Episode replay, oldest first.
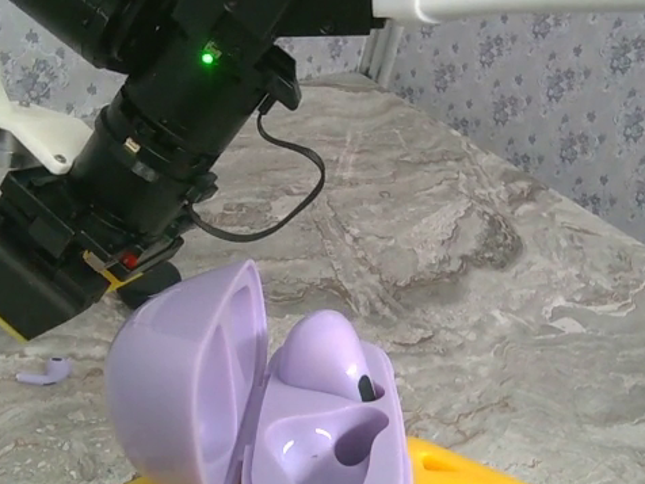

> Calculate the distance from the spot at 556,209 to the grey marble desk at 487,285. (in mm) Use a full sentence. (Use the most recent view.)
Measured in 3D, the distance from the spot at 556,209 to the grey marble desk at 487,285 is 214 mm.
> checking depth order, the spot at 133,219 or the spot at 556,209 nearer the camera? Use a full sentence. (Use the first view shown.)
Looking at the spot at 133,219 and the spot at 556,209, what sits nearer the lens is the spot at 133,219.
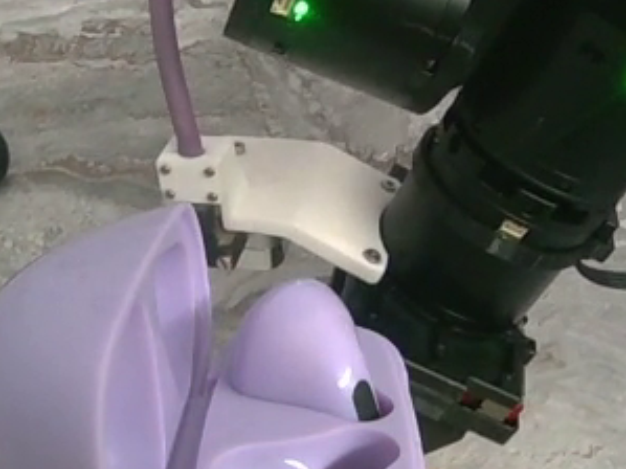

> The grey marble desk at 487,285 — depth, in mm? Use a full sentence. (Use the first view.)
The distance between the lens and the grey marble desk at 487,285 is 516 mm.
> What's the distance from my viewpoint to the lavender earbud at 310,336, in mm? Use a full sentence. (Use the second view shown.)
The camera is separated from the lavender earbud at 310,336 by 78 mm.
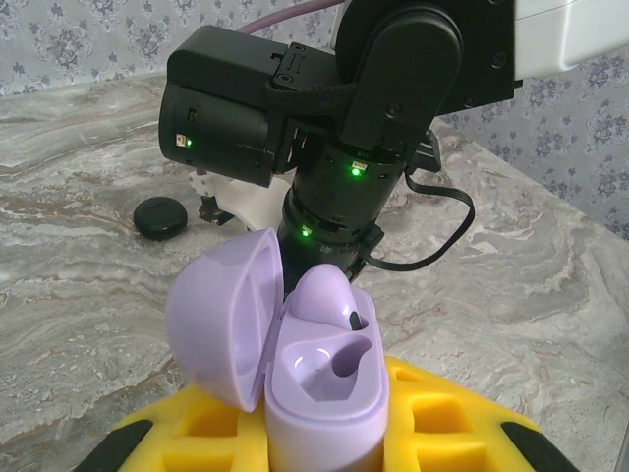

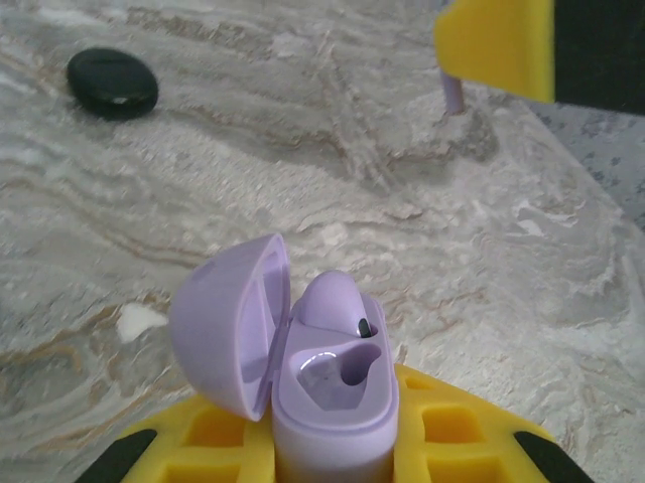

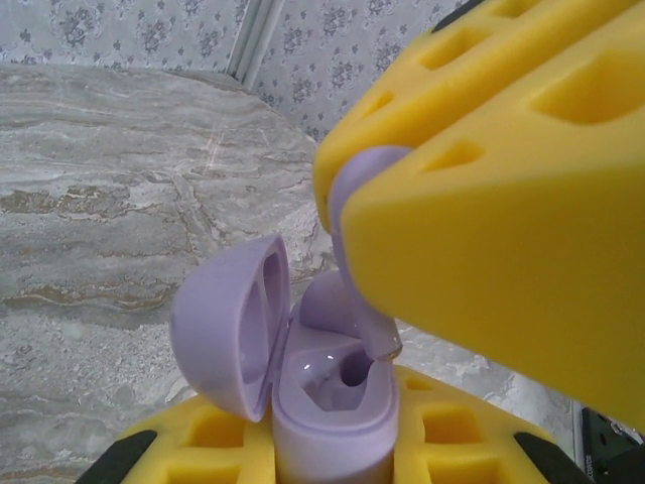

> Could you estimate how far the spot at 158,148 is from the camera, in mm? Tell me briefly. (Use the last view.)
The depth of the spot at 158,148 is 438 mm.
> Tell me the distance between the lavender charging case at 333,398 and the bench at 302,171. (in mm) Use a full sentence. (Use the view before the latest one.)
Taking depth into account, the lavender charging case at 333,398 and the bench at 302,171 are 236 mm apart.
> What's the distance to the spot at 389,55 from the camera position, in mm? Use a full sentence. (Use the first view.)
The range from the camera to the spot at 389,55 is 921 mm.
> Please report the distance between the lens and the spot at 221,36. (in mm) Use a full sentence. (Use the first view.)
Seen from the camera, the spot at 221,36 lies at a depth of 208 mm.
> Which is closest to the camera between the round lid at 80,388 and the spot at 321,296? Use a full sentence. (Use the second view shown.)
Of the round lid at 80,388 and the spot at 321,296, nearest the camera position is the round lid at 80,388.
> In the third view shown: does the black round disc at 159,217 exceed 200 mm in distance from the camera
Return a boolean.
true
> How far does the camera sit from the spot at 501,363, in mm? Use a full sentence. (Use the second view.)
The distance from the camera to the spot at 501,363 is 258 mm.
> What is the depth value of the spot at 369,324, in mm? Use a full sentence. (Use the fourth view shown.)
The estimated depth of the spot at 369,324 from the camera is 80 mm.
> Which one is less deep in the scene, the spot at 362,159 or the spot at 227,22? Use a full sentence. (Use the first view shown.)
Of the spot at 362,159 and the spot at 227,22, the shallower in depth is the spot at 227,22.
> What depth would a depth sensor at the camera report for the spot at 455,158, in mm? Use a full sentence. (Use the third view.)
The camera sees the spot at 455,158 at a depth of 611 mm.
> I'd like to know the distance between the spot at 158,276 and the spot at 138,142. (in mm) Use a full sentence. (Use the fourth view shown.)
The estimated distance from the spot at 138,142 to the spot at 158,276 is 90 mm.
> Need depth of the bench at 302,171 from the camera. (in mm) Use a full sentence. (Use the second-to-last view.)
Measured from the camera, the bench at 302,171 is 288 mm away.
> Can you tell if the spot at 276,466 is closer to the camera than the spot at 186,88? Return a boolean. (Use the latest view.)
true
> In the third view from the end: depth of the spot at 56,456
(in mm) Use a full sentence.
The picture puts the spot at 56,456 at a depth of 240 mm.
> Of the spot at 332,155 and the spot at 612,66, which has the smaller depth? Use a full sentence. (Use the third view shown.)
Between the spot at 332,155 and the spot at 612,66, the lens is nearest to the spot at 332,155.
